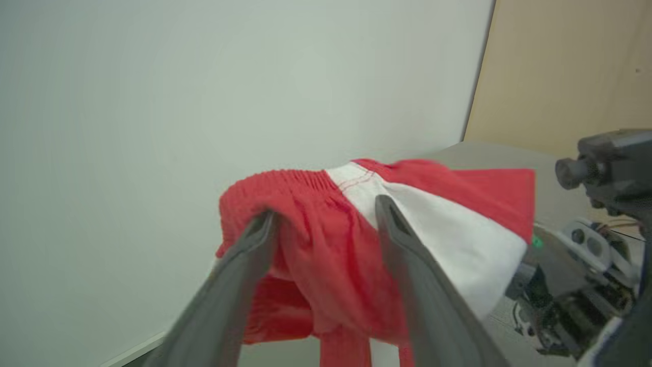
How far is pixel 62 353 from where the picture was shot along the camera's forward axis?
465 millimetres

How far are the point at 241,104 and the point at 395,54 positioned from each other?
54.4 cm

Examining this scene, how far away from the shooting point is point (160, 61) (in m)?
0.41

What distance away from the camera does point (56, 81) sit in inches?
12.90

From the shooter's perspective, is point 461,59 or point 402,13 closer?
point 402,13

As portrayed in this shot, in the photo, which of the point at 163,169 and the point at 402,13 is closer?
the point at 163,169

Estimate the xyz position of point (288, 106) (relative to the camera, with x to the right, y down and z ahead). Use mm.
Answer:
(-98, -217, 609)

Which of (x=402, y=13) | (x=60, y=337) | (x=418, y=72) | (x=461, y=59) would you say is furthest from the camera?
(x=461, y=59)

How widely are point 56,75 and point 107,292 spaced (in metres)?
0.41

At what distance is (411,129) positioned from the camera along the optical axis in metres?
1.02

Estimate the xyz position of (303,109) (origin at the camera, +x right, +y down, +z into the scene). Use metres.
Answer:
(-0.062, -0.221, 0.644)

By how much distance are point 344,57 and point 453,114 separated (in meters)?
0.81

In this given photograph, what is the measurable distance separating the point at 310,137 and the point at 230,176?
24.8 centimetres

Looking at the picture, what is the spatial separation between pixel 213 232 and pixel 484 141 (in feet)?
4.36

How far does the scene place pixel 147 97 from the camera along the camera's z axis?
413mm

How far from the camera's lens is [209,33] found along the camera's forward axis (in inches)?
17.11

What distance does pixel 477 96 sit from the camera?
1.23 meters

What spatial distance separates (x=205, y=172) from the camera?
53.4cm

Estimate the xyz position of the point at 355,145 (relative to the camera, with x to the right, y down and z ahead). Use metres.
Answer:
(0.094, -0.164, 0.836)

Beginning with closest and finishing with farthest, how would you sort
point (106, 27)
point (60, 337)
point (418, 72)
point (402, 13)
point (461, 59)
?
point (106, 27) < point (60, 337) < point (402, 13) < point (418, 72) < point (461, 59)

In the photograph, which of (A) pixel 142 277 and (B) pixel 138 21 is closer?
(B) pixel 138 21

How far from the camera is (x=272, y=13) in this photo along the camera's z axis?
49.2 centimetres

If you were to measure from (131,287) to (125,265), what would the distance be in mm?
63
